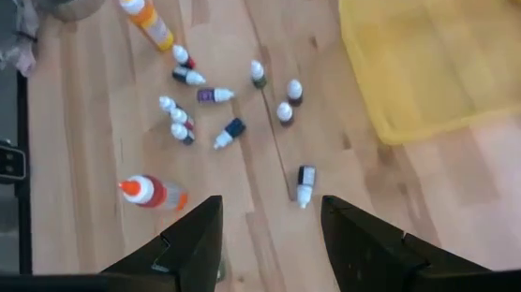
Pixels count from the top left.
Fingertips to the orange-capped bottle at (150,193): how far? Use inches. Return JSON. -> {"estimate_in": 9.1}
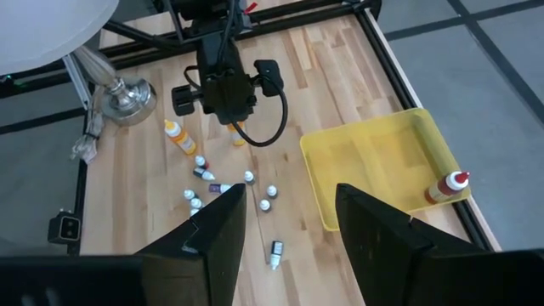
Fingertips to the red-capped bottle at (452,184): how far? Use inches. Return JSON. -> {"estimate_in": 17.0}
